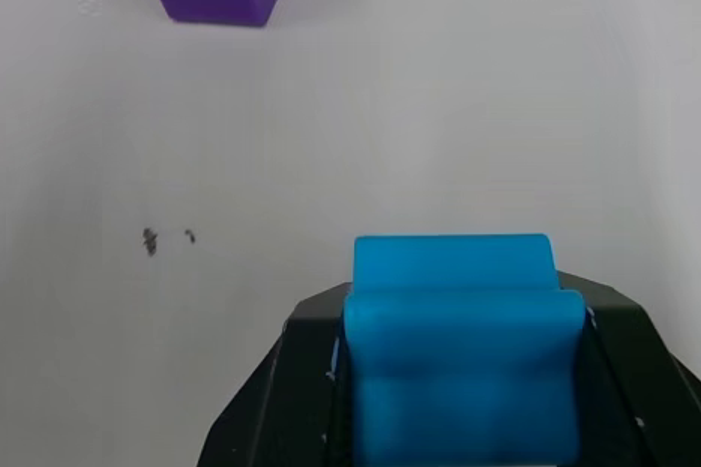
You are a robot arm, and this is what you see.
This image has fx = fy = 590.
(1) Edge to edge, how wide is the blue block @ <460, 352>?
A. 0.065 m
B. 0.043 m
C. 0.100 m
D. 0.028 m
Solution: D
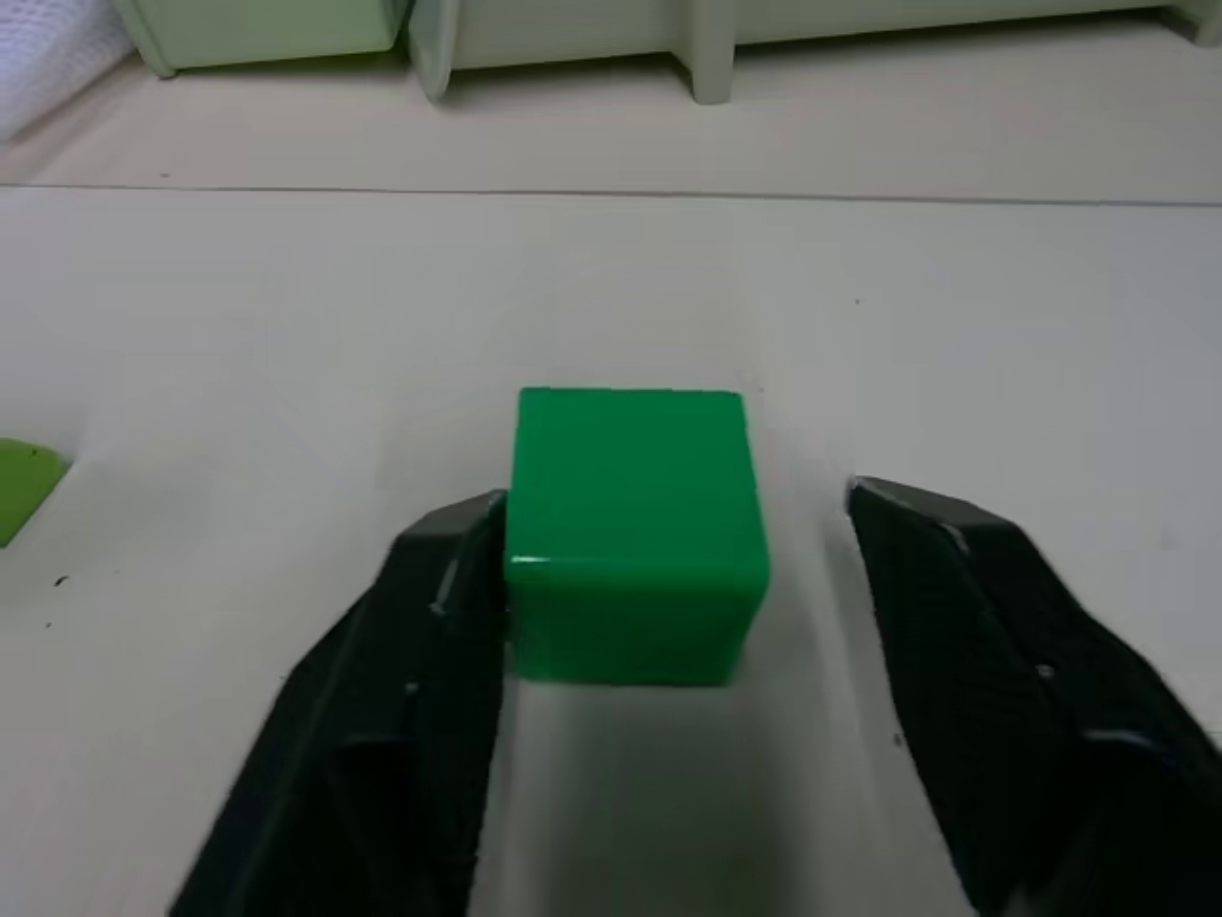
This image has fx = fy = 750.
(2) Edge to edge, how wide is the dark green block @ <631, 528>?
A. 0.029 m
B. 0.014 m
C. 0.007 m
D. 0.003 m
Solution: A
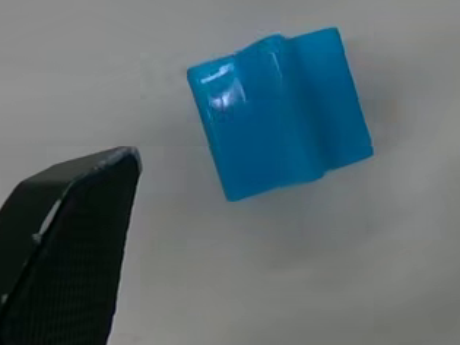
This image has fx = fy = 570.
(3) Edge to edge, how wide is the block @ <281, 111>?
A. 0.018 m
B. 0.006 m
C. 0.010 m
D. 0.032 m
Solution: D
